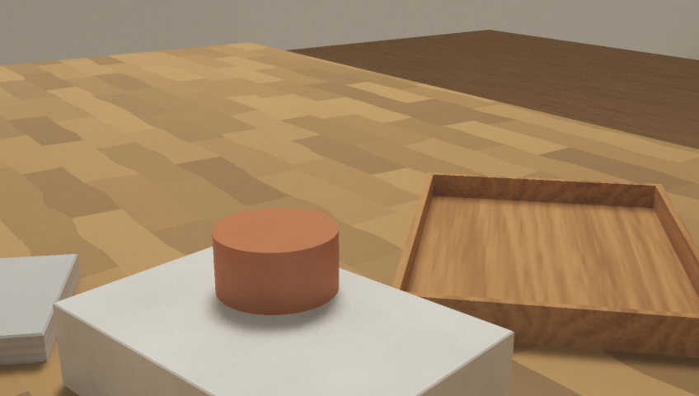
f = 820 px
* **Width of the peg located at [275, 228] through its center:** 1.8 inches
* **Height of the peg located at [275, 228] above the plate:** 0.9 inches
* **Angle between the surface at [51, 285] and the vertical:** 90°
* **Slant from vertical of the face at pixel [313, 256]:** 0°
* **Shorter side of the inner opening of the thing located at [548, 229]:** 4.9 inches
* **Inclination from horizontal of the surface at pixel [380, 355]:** 0°
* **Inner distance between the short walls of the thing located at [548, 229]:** 6.4 inches
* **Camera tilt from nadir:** 71°
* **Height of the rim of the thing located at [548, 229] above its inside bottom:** 0.5 inches
